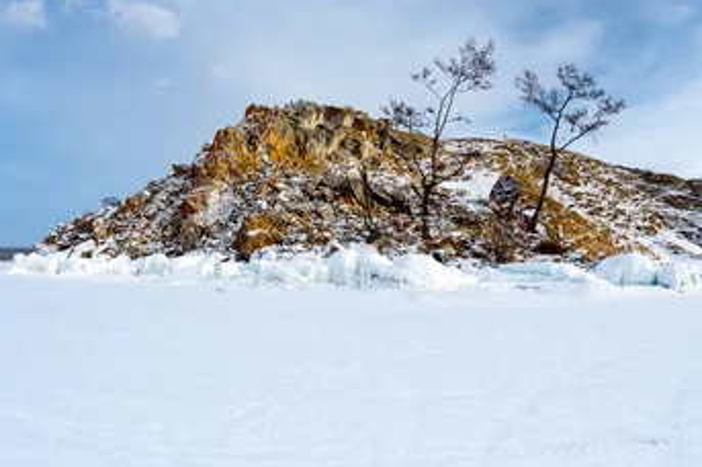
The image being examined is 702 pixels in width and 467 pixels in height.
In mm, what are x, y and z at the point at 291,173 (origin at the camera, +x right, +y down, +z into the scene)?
(-3295, -3386, 32288)

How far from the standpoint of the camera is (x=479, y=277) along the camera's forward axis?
803 inches

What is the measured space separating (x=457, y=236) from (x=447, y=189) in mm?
7495

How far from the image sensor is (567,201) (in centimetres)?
4095

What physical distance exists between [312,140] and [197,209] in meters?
10.8

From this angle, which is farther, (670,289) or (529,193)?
(529,193)

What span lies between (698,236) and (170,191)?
139 ft

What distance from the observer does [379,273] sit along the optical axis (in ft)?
60.6

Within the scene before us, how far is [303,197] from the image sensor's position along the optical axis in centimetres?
2998

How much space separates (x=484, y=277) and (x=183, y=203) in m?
17.0

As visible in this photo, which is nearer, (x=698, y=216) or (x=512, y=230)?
(x=512, y=230)

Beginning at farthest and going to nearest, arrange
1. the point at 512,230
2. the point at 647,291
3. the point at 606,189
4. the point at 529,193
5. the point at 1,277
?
1. the point at 606,189
2. the point at 529,193
3. the point at 512,230
4. the point at 1,277
5. the point at 647,291

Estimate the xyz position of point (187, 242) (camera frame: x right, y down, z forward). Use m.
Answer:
(-7.85, 0.45, 28.17)

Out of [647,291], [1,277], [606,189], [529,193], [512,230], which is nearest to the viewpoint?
[647,291]

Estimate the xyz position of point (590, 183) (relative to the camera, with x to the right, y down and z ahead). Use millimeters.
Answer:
(21031, -4418, 48248)

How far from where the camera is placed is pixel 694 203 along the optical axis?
52.7 meters

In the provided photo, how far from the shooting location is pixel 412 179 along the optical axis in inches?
1411

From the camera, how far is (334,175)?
33221mm

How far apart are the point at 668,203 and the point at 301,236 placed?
1658 inches

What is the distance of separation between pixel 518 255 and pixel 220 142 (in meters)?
18.3

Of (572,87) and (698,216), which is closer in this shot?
(572,87)

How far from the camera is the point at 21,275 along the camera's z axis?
975 inches

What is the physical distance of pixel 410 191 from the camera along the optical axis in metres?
33.2
